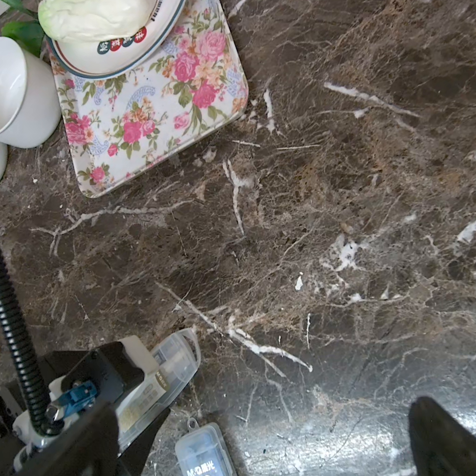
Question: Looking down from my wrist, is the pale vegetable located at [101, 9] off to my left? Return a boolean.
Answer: true

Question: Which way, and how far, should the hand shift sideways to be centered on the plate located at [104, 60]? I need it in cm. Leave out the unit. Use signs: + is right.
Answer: -18.0

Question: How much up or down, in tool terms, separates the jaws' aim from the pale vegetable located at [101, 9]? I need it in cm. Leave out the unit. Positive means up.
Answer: 13.7

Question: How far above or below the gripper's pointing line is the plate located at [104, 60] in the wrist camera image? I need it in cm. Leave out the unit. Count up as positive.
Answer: 9.7

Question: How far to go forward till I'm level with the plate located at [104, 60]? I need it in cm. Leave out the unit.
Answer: 33.2

